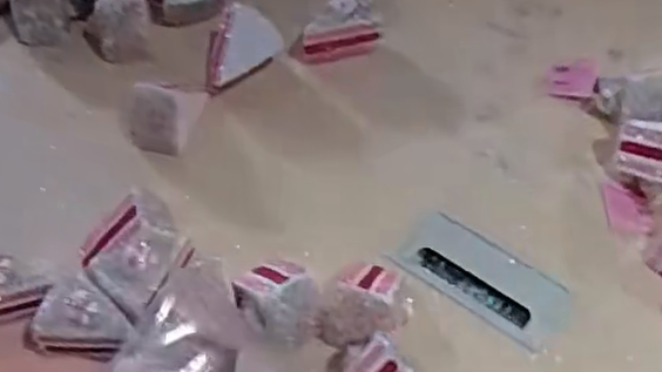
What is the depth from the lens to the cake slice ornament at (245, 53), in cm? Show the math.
Opposite edges: (234, 1), (233, 84)
Actual size parallel to the image plane ≈ 9.2 cm
Apparent size = √((234 − 233)² + (84 − 1)²) = 83 px
Focal length ≈ 790 px
Depth = focal length × actual size / apparent size = 790 × 9.2 / 83 = 87.6 cm
